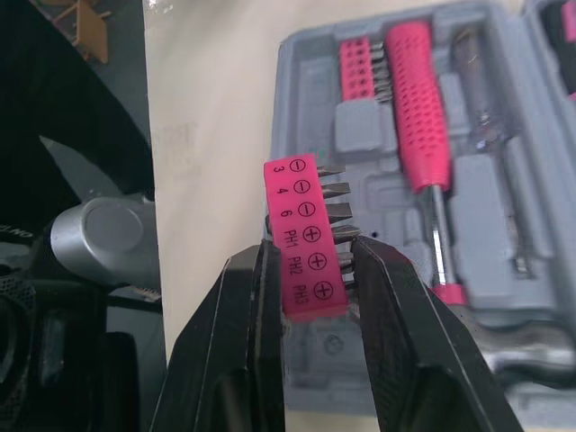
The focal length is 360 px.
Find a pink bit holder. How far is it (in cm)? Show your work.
Location: (306, 239)
Opposite edges: (287, 158), (318, 317)
Apparent size = √((318 − 287)² + (317 − 158)²) = 162 px
Actual size ≈ 4.7 cm
Depth = focal length × actual size / apparent size = 360 × 4.7 / 162 = 10.4 cm
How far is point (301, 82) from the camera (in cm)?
20.8
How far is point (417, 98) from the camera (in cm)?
16.9
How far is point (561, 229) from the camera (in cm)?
13.2
